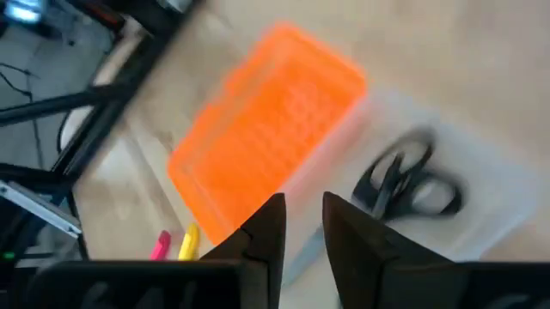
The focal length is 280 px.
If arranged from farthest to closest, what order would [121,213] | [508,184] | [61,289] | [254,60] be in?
[121,213], [254,60], [508,184], [61,289]

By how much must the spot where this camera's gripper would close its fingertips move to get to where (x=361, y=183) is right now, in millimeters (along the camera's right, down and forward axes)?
(63, 5, 131)

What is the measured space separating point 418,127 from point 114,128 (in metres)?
0.50

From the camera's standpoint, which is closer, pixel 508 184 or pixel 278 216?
pixel 278 216

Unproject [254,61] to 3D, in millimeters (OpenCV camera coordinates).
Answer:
(-24, -107, 314)

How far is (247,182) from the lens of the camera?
0.31 m

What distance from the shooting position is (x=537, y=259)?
0.581 ft

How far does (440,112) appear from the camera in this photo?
23.0 cm

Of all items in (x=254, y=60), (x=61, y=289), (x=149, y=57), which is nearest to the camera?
(x=61, y=289)

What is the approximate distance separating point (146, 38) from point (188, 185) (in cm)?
32.4

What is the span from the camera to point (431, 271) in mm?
43

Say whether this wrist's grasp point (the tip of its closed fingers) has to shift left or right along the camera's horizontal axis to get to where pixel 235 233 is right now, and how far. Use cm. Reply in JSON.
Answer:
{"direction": "left", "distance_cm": 2.1}

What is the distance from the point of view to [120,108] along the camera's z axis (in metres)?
0.50

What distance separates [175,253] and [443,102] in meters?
0.33

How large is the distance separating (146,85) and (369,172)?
42.3 cm

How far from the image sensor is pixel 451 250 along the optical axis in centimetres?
20.1

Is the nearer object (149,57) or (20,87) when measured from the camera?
(149,57)

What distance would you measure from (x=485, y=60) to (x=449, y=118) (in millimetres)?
55

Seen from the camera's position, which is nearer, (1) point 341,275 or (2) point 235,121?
(1) point 341,275

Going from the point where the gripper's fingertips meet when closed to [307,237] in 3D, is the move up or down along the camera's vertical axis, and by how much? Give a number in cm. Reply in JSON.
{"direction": "down", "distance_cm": 5.7}

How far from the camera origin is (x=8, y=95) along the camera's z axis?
3.06m

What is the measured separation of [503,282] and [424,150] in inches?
8.36

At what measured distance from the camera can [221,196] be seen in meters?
0.32

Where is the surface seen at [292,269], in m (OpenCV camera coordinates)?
(0.015, 0.105, 0.255)

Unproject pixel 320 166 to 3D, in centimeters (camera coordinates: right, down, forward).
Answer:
(4.2, 1.0, 27.0)

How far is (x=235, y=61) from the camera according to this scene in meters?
0.38

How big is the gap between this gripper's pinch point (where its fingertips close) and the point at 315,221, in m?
0.16
